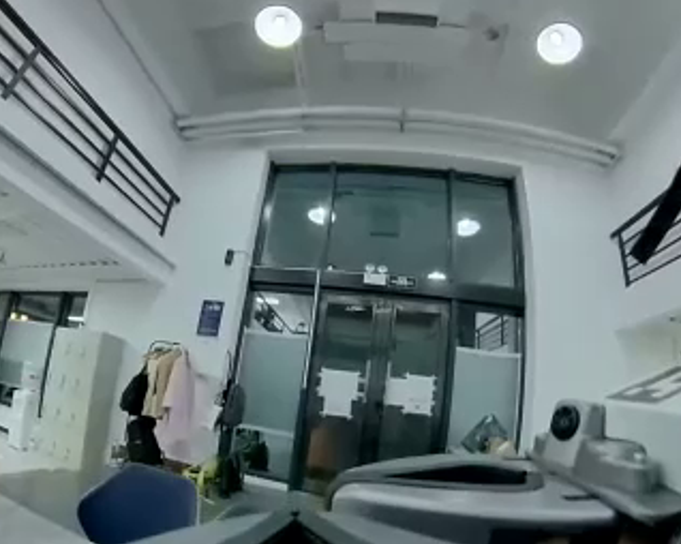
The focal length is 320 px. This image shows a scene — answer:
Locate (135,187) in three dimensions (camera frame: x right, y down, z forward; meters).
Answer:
(-2.418, -1.148, 3.564)

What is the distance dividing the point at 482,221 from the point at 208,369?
3963 mm

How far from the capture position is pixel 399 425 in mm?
3347

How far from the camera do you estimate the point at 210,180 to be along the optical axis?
4.531 m

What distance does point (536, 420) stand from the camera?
121.16 inches

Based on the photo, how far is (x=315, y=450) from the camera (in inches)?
128.38

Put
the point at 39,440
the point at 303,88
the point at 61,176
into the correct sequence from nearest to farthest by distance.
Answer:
the point at 61,176 < the point at 39,440 < the point at 303,88

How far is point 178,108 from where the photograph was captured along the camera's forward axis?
436.4cm

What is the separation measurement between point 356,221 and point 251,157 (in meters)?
1.779

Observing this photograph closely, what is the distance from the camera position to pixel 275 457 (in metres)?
3.245

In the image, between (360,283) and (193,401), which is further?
(360,283)

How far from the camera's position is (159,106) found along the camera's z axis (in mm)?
4071

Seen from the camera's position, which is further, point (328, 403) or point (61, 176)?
point (328, 403)

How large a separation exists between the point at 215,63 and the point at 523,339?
5.506m

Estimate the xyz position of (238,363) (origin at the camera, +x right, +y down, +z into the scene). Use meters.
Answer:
(-1.233, 1.080, 3.684)

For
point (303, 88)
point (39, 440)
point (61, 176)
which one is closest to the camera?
point (61, 176)

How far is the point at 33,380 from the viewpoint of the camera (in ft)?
10.164

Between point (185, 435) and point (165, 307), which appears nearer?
point (185, 435)

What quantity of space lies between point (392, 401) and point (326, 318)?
126.5 centimetres

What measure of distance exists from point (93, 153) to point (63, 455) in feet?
11.404

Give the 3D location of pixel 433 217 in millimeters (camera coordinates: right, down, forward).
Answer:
(1241, -749, 4460)

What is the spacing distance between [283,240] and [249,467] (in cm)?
296.6

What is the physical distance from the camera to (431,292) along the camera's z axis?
12.913ft
